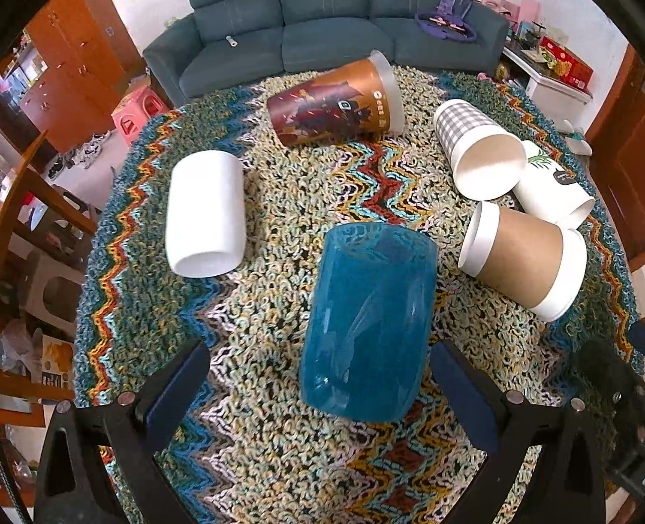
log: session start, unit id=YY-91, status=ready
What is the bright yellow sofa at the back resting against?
The sofa is blue-grey, not yellow.
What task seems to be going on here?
Grippers seem to be about to pick up or sort the cups lying on the woven cover.
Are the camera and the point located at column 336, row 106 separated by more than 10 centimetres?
Yes.
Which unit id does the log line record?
The log line records the unit id YY-91.
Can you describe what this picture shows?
Several cups lie on their sides on a multicoloured woven cover in a living space, with dark gripper jaws reaching in from the lower edges and a sofa behind.
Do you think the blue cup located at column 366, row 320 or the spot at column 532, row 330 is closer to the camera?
The blue cup located at column 366, row 320.
